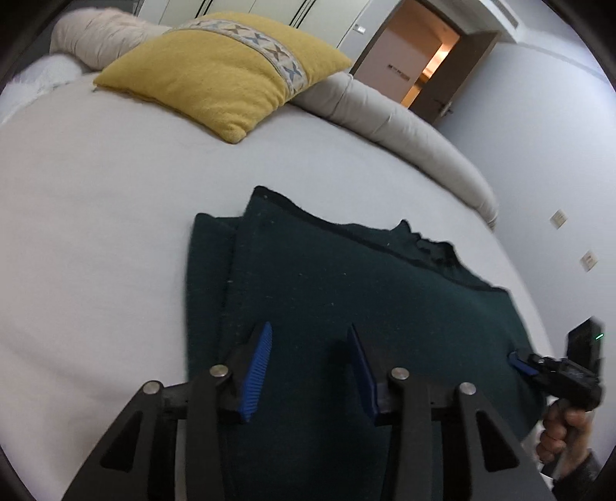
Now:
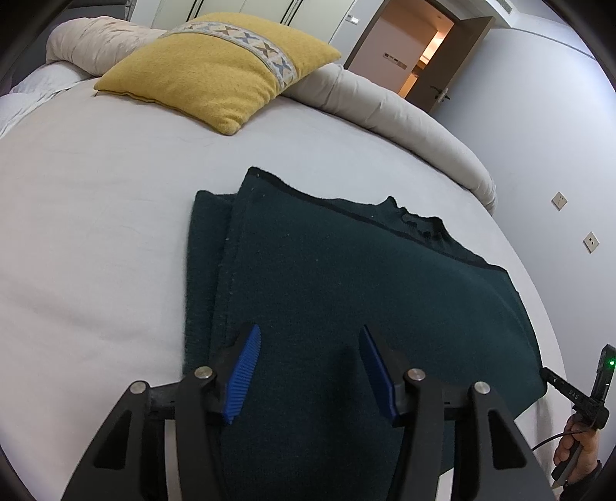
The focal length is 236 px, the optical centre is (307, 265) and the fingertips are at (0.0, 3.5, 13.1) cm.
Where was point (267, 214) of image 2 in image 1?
[279, 242]
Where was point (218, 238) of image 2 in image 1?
[221, 276]
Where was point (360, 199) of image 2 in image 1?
[374, 223]
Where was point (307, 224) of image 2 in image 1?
[324, 256]
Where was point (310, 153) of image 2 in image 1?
[319, 168]
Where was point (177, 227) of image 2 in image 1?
[175, 257]
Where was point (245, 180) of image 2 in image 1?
[250, 203]
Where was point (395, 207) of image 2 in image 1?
[409, 232]
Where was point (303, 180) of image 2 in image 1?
[314, 197]
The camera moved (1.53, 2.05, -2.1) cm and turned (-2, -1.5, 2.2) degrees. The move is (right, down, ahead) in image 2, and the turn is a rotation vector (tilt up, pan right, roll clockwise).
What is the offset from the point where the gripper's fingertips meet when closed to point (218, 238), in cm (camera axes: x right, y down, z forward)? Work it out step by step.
Same point in image 1: (221, 276)
Lens distortion: small
Without the rotation = (221, 276) rotated by (2, 1.5, -2.2) degrees = (228, 271)
Shift in y = 271 − 238 = 33 px
Pixels from centre = 271 − 265 = 6 px
Depth = (focal length × move down − pixels from centre × move ahead) / shift = (236 × 2.05 − 6 × (-2.1)) / 33 = (483.8 − (-12.6)) / 33 = 496.4 / 33 = 15.0 cm
Right of the camera ≈ -6.0 cm
Down from the camera ≈ -1.8 cm
Offset = (right, down, depth) − fingertips = (-6.0, -1.8, 15.0) − (0.0, 3.5, 13.1) = (-6.0, -5.3, 1.9) cm
Would closing now pinch that exact spot? no
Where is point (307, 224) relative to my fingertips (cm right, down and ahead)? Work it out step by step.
Same point in image 1: (324, 256)
Lens distortion: small
Without the rotation = (324, 256) rotated by (2, 1.5, -2.2) degrees = (330, 247)
Shift in x = 330 − 307 = 23 px
Pixels from centre = 330 − 307 = 23 px
Depth = (focal length × move right − pixels from centre × move ahead) / shift = (236 × 1.53 − 23 × (-2.1)) / 23 = (361.08 − (-48.3)) / 23 = 409.38 / 23 = 17.8 cm
Right of the camera = (x − centre x) × depth / focal length = (307 − 307) × 17.8 / 236 = 0.0 cm
Down from the camera = (y − centre y) × depth / focal length = (224 − 265) × 17.8 / 236 = -3.1 cm
Offset = (right, down, depth) − fingertips = (0.0, -3.1, 17.8) − (0.0, 3.5, 13.1) = (0.0, -6.6, 4.7) cm
Would closing now pinch that exact spot? no
